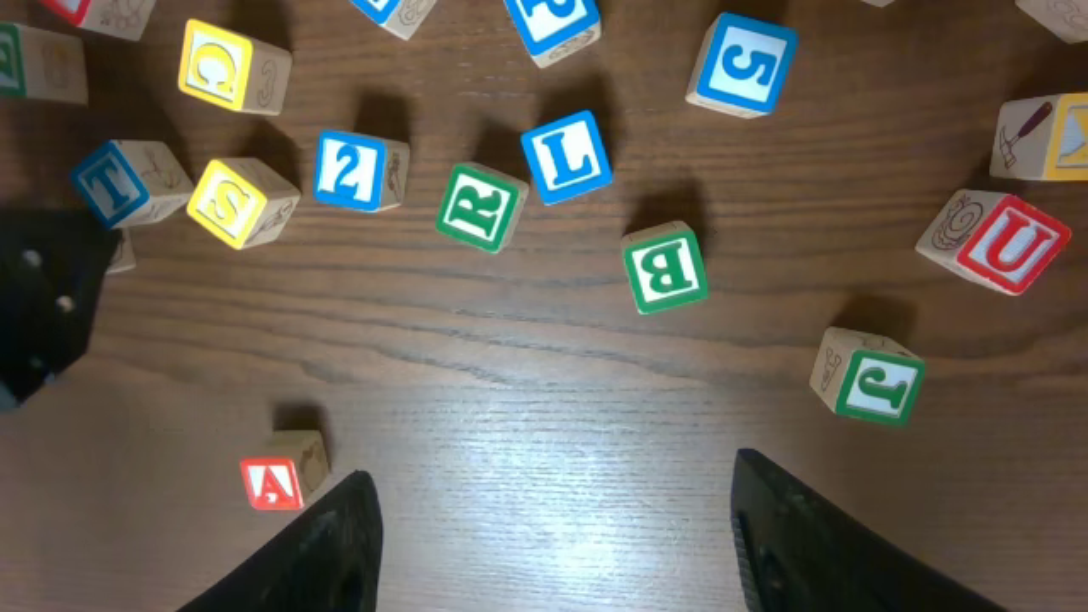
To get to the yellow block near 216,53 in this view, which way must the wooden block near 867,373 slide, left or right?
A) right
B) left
B)
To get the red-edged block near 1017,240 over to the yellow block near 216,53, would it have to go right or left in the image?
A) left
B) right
A)
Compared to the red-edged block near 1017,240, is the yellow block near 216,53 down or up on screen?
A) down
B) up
B)
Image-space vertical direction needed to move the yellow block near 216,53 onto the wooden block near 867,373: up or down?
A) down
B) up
A)
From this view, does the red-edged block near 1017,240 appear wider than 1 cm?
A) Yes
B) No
A)
